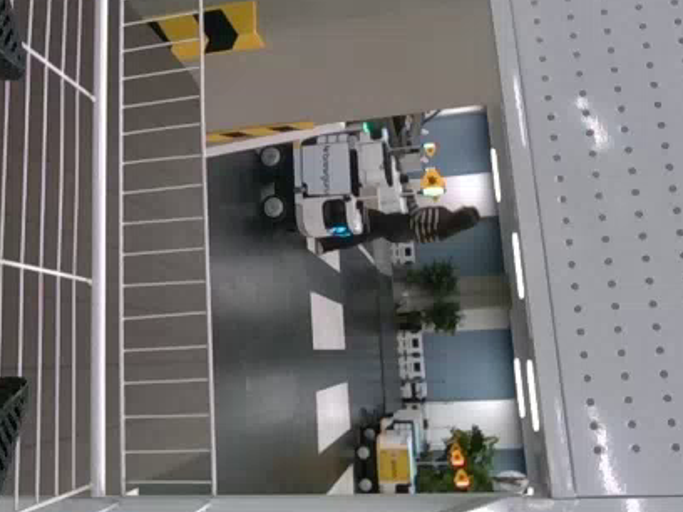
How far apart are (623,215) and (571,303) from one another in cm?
7.5

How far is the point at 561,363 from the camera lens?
0.483 metres

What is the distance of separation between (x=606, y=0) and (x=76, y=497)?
0.575 m

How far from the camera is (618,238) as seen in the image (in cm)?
49.1

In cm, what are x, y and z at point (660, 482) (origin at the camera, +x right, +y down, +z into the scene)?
(21.1, 15.1, 46.4)

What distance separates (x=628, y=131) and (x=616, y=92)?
31 millimetres

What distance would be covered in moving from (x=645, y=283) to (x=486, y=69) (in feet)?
5.389

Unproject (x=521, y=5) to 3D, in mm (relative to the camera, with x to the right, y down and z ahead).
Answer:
(141, -198, 524)

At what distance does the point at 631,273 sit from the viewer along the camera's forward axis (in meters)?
0.486

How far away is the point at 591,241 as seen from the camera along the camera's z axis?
493mm

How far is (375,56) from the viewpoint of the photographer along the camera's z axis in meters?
1.884

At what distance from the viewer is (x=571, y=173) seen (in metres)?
0.501

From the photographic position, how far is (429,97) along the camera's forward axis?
7.188 ft

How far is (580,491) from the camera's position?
18.47 inches

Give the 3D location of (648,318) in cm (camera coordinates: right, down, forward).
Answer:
(21.2, 4.3, 48.1)

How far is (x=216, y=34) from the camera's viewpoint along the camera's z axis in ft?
5.521

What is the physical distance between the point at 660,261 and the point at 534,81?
0.161 meters
